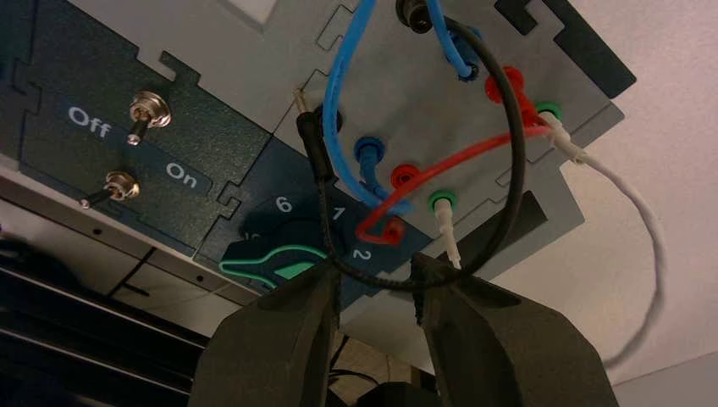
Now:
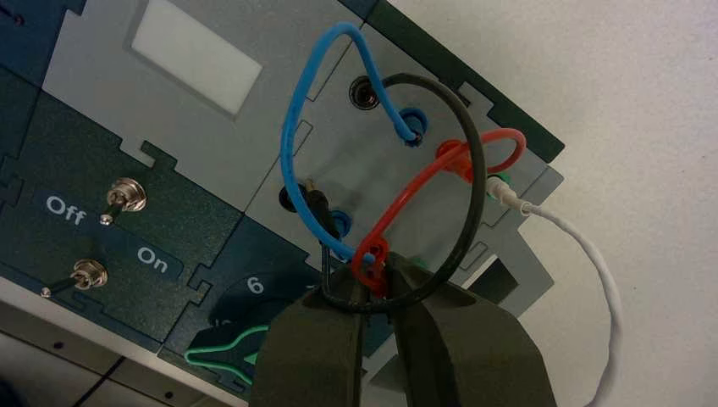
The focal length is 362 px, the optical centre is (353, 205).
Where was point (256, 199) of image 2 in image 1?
[286, 120]
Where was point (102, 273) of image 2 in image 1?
[134, 185]
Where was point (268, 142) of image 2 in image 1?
[300, 58]
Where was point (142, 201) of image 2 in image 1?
[167, 117]
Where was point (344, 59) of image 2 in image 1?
out of view
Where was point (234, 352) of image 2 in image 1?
[265, 266]
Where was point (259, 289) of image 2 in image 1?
[288, 208]
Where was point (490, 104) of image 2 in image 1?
[560, 26]
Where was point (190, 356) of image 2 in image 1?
[223, 266]
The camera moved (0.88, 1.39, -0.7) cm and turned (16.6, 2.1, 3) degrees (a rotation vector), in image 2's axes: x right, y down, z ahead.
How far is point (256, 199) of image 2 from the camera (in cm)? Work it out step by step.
Match in image 1: (286, 120)
Lens distortion: small
Without the rotation = (286, 120) rotated by (-16.6, -2.1, -3) degrees = (272, 230)
Shift in y = 230 − 199 = 31 px
Pixels from centre = 230 − 205 = 25 px
Depth = (focal length × move down − pixels from centre × move ahead) ÷ shift = (362 × 1.39 − 25 × (-0.7)) ÷ 31 = (503.18 − (-17.5)) ÷ 31 = 520.68 ÷ 31 = 16.8 cm
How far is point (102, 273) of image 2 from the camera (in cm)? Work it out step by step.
Match in image 1: (134, 185)
Lens distortion: small
Without the rotation = (134, 185) rotated by (-16.6, -2.1, -3) degrees = (110, 305)
Shift in y = 305 − 273 = 32 px
Pixels from centre = 305 − 205 = 100 px
Depth = (focal length × move down − pixels from centre × move ahead) ÷ shift = (362 × 1.39 − 100 × (-0.7)) ÷ 32 = (503.18 − (-70)) ÷ 32 = 573.18 ÷ 32 = 17.9 cm
